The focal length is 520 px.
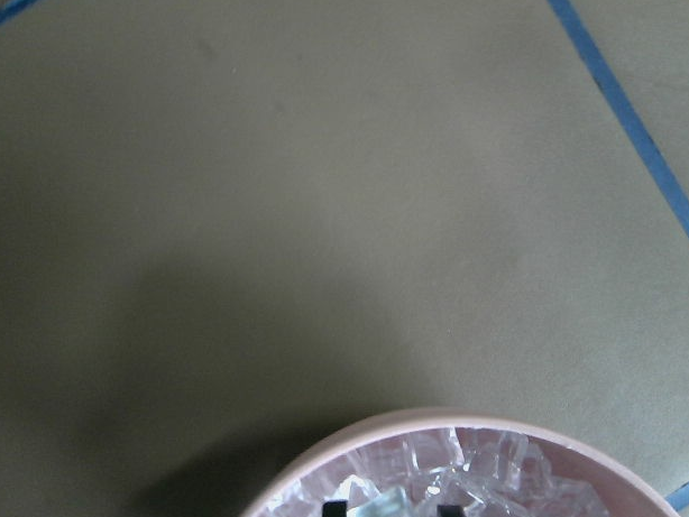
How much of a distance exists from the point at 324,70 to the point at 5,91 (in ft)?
0.555

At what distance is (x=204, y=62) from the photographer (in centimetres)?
27.4

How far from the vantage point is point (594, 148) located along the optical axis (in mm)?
275

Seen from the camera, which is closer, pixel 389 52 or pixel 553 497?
pixel 553 497

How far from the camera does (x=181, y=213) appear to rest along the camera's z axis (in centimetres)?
27.5

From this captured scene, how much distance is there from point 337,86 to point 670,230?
0.194m

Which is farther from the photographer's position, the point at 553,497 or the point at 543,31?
the point at 543,31

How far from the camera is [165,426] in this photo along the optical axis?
0.276 metres

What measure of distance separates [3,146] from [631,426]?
1.200 ft

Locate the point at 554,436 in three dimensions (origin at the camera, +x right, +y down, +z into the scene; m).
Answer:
(0.072, 0.061, 0.177)

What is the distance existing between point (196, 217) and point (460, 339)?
154 mm

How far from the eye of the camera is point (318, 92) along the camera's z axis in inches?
10.79

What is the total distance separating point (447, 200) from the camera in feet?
0.903

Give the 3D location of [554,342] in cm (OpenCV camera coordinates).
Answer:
(11.2, 4.5, 27.7)

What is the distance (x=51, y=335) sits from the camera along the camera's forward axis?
27.6 cm

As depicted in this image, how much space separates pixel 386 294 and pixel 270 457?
0.105 m

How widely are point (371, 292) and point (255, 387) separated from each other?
0.262 feet

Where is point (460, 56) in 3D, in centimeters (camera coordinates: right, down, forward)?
(6.2, -10.7, 27.4)

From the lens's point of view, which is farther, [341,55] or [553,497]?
[341,55]

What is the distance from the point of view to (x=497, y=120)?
0.274 metres

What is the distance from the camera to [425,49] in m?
0.274
